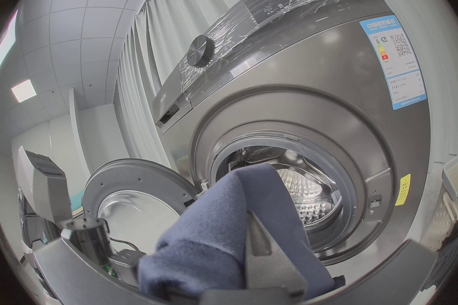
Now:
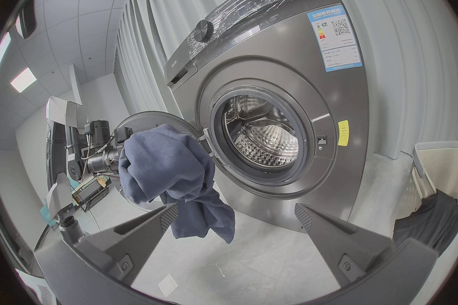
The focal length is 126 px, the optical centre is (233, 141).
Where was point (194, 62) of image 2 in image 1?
[187, 96]
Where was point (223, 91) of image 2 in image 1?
[229, 138]
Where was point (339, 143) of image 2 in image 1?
[396, 203]
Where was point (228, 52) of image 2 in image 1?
[238, 80]
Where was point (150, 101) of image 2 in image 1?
[146, 137]
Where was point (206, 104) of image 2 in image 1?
[205, 154]
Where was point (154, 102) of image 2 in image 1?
[151, 140]
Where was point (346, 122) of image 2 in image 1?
[408, 176]
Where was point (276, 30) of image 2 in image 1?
[316, 45]
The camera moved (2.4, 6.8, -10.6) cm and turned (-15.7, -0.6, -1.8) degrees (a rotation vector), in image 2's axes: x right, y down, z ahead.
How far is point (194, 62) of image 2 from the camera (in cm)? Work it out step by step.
Same point in image 1: (187, 96)
Lens distortion: too large to triangulate
Depth: about 32.4 cm
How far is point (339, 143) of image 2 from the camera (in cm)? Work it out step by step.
Same point in image 1: (396, 203)
Lens distortion: too large to triangulate
Depth: about 21.4 cm
